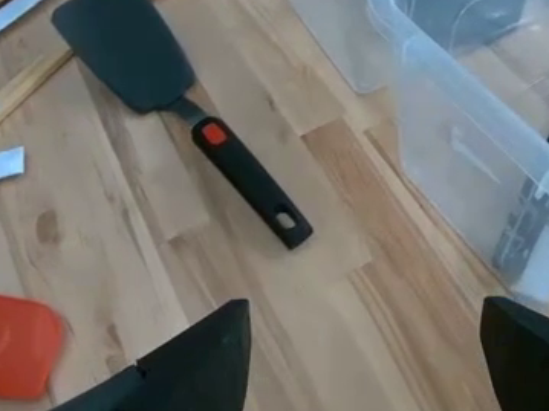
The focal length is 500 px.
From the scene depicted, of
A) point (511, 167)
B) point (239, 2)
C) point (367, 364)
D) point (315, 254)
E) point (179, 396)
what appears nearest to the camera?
point (179, 396)

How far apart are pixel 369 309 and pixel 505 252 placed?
0.093 meters

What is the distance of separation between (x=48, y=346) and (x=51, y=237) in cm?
8.7

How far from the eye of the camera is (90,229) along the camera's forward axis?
384 millimetres

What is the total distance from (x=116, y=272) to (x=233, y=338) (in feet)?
0.965

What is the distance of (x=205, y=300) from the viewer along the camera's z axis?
1.118ft

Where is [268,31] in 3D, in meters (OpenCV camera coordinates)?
(-0.004, -0.158, 0.463)

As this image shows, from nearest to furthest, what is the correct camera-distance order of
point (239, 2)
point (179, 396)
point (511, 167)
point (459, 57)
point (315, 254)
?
point (179, 396)
point (511, 167)
point (315, 254)
point (459, 57)
point (239, 2)

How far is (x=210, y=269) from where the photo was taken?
1.154ft

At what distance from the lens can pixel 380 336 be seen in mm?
308

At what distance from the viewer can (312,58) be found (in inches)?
17.21

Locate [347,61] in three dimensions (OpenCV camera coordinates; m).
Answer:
(0.063, -0.120, 0.418)

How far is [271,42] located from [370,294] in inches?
9.96

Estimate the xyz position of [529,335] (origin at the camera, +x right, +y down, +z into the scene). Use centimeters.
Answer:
(4.4, 2.2, 8.0)

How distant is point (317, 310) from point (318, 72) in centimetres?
21.1

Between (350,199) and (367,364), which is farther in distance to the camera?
(350,199)

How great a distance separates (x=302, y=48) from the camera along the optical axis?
445 millimetres

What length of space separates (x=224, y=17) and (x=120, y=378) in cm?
45.7

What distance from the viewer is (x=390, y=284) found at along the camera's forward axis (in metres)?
0.324

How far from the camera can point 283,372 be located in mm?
307

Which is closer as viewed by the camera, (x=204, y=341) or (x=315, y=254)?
(x=204, y=341)

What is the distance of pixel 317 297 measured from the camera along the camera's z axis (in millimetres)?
328

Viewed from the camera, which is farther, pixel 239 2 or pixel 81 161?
pixel 239 2
